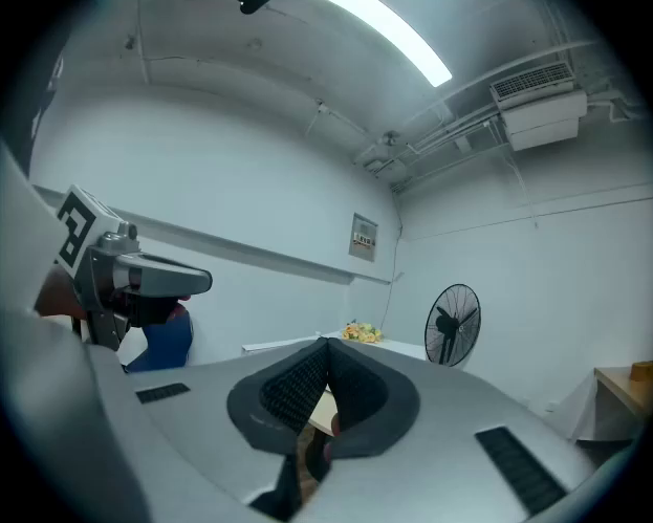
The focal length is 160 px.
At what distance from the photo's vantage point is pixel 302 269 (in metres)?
1.682

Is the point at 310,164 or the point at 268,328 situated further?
the point at 310,164

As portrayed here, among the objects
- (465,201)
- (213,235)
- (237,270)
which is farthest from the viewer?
(465,201)

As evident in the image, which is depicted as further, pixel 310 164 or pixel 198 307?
pixel 310 164

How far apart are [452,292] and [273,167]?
6.798ft

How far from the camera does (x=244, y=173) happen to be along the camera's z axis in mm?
1256

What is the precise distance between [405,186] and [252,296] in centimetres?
267.2

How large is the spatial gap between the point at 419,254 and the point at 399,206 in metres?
0.939

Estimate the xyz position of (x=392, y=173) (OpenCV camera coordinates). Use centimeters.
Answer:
(101.7, -135.6, 215.2)

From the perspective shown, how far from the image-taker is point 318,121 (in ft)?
4.869

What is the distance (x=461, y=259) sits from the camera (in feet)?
4.944

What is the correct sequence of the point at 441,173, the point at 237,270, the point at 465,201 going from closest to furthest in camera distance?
the point at 237,270 → the point at 465,201 → the point at 441,173

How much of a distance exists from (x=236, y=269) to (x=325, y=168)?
1.501 m

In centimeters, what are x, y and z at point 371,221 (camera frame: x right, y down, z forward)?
(61.9, -54.7, 209.3)

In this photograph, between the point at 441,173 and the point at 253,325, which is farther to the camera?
the point at 441,173

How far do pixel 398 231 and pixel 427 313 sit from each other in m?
1.338

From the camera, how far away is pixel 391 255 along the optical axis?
7.466 feet

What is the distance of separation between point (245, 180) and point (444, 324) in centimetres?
228.3

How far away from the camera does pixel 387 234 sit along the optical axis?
2253mm

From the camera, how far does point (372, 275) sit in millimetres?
2031

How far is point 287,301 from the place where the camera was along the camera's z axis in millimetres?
1575

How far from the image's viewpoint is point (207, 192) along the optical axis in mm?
1083

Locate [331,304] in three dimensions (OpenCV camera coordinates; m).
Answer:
(0.063, 0.514, 1.856)
